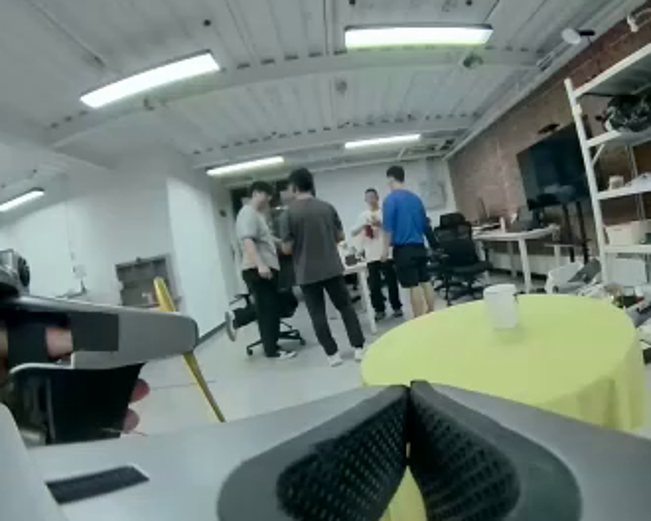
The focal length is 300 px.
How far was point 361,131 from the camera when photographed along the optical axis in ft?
17.00

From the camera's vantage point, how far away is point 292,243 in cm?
275.3

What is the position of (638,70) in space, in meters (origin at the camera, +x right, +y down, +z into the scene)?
(2.253, -1.445, 1.181)

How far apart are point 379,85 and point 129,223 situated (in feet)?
14.18

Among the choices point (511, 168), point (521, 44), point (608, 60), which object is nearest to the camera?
point (608, 60)

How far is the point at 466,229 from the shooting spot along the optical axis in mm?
3956

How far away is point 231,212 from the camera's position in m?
6.99

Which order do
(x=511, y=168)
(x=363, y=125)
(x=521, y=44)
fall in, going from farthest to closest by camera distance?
(x=363, y=125), (x=511, y=168), (x=521, y=44)

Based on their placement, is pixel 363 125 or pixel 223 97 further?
pixel 363 125

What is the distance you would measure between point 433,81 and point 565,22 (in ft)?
6.57

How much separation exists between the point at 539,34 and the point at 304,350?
4.83m

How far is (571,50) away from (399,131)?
3.31 m

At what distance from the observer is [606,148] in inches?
74.01

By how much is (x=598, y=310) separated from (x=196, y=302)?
5373mm

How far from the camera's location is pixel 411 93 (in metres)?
4.09

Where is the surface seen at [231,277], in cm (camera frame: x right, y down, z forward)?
(-200.8, 36.6, 657.9)

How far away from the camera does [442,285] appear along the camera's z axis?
195.32 inches

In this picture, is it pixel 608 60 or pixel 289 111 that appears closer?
pixel 608 60

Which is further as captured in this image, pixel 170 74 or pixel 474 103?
pixel 474 103

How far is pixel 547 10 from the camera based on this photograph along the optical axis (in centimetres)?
199.5

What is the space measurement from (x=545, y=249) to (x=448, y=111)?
319.0cm

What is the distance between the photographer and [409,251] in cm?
307.2

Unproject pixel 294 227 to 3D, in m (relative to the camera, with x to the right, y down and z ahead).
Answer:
(-0.273, -0.283, 2.683)
